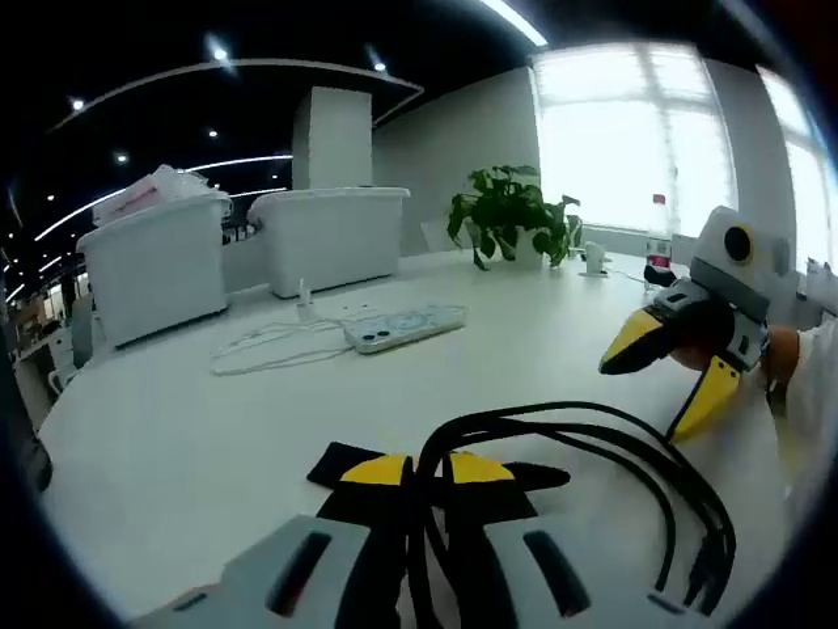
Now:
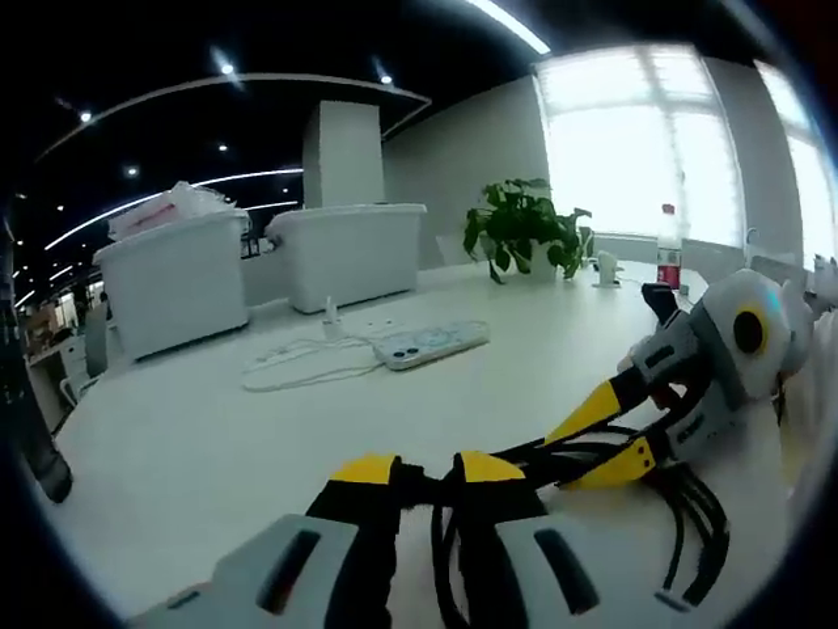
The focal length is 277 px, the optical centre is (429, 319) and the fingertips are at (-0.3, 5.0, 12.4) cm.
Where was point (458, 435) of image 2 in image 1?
[426, 421]
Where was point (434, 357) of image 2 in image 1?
[405, 340]
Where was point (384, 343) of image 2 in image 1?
[355, 326]
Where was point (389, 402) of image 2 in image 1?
[355, 386]
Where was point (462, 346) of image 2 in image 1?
[437, 330]
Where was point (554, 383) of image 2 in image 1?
[538, 369]
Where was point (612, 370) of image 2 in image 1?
[596, 359]
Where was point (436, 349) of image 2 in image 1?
[409, 332]
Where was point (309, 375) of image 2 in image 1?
[278, 358]
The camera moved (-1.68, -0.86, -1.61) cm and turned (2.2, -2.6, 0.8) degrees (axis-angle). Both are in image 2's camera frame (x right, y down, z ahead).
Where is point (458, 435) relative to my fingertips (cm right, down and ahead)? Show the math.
Same point in image 1: (426, 421)
Lens distortion: too large to triangulate
Estimated depth ≈ 20.1 cm
Right of the camera ≈ 2.3 cm
Down from the camera ≈ 9.0 cm
From the fingertips = (right, down, depth) - fingertips = (2.3, 9.0, 20.1) - (-0.3, 5.0, 12.4) = (2.6, 4.0, 7.7) cm
Would closing now pinch that exact spot? no
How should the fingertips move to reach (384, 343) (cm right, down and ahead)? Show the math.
Same point in image 1: (355, 326)
Lens distortion: small
Corrected for the turn = (355, 326) rotated by (-2.2, 2.6, -0.8) degrees = (368, 337)
Shift in x = 368 - 384 = -16 px
Pixels from centre = 368 - 429 = -61 px
Depth = (focal length × move right - pixels from centre × move ahead) / shift = (277 × (-1.68) - (-61) × (-1.61)) / (-16) = (-465.36 - 98.21) / (-16) = -563.57 / (-16) = 35.2 cm
Right of the camera = (x - centre x) × depth / focal length = (384 - 429) × 35.2 / 277 = -5.7 cm
Down from the camera = (y - centre y) × depth / focal length = (343 - 319) × 35.2 / 277 = 3.0 cm
From the fingertips = (right, down, depth) - fingertips = (-5.7, 3.0, 35.2) - (-0.3, 5.0, 12.4) = (-5.4, -2.0, 22.8) cm
Would closing now pinch that exact spot? no
